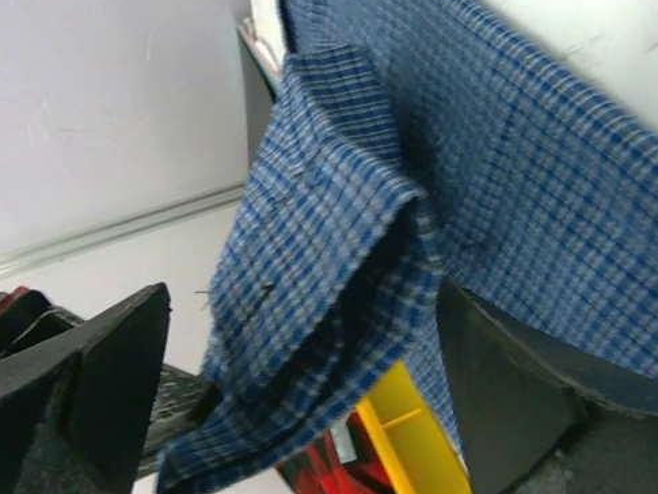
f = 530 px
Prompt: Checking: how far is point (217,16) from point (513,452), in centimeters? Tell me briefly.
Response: Close to 71.8 cm.

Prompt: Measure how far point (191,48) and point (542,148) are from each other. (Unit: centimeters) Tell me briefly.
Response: About 62.3 cm, straight-line.

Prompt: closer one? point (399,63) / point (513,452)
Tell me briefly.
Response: That would be point (513,452).

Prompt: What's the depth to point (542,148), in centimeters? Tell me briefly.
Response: 21.0 cm from the camera.

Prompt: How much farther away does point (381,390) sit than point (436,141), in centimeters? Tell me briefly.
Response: by 21.5 cm

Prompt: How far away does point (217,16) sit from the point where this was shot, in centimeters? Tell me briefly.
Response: Around 69.7 cm.

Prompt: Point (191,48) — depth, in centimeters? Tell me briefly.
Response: Somewhere near 71.8 cm.

